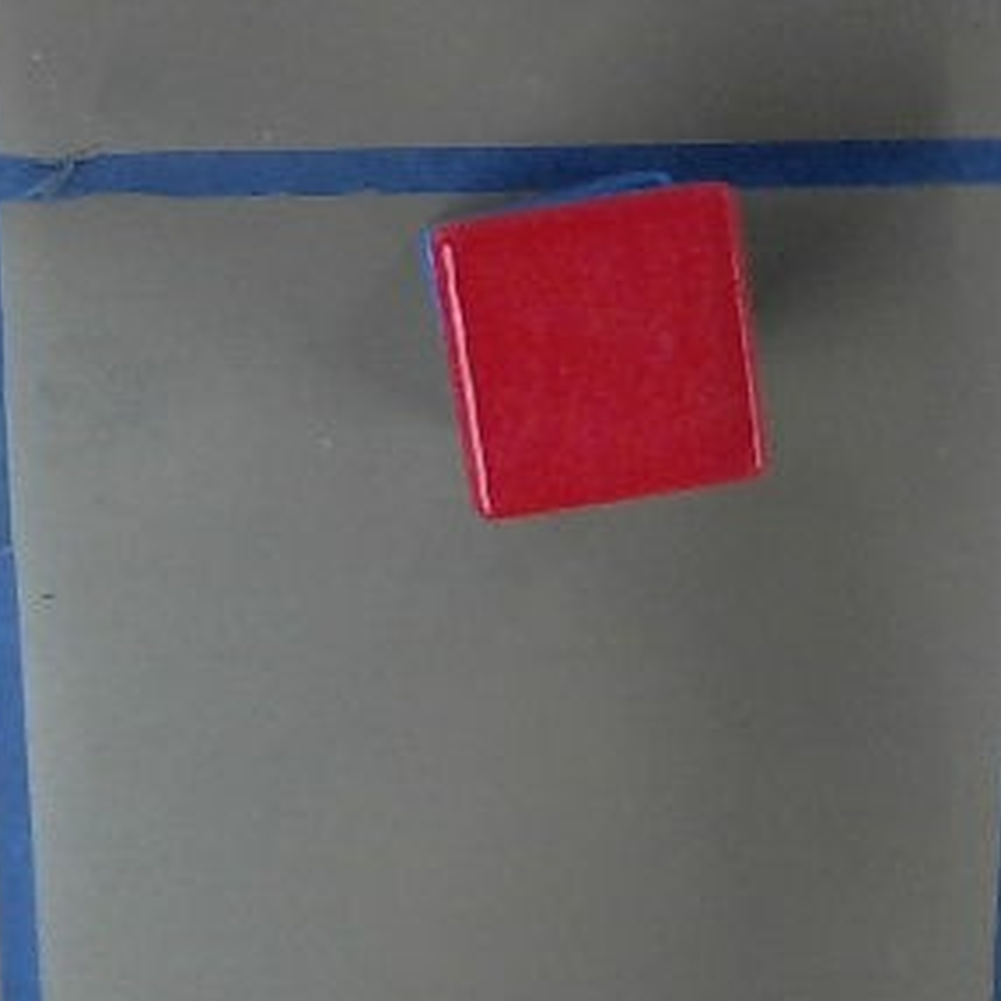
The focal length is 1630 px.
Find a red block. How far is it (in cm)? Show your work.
Pixel: (596, 309)
Opposite edges: (578, 201), (628, 498)
Span in pixels = √((628 − 578)² + (498 − 201)²) = 301 px
True span ≈ 5.7 cm
Distance = focal length × true span / span in pixels = 1630 × 5.7 / 301 = 30.9 cm
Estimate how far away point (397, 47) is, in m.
0.349
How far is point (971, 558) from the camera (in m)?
0.369
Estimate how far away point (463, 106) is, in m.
0.351
